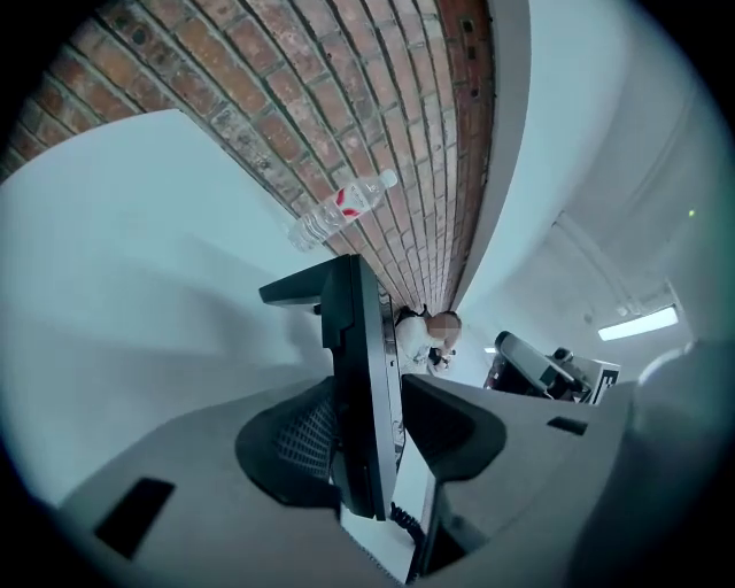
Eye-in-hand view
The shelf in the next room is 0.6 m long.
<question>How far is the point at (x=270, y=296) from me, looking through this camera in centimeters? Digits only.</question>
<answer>14.3</answer>
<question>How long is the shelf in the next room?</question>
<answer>The shelf in the next room is 0.6 m long.</answer>
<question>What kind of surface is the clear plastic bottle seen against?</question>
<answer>A brick wall</answer>
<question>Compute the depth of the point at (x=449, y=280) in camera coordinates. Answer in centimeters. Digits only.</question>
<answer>144.9</answer>
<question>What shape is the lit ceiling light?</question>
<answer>It is a long, narrow rectangle.</answer>
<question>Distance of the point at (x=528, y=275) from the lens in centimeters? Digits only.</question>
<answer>203.7</answer>
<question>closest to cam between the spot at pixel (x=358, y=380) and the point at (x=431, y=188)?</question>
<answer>spot at pixel (x=358, y=380)</answer>
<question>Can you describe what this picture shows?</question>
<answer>A wide-angle view shows a gripper's two dark fingers around a black device with a coiled cord, with a plastic bottle, a brick wall and a person in the background.</answer>
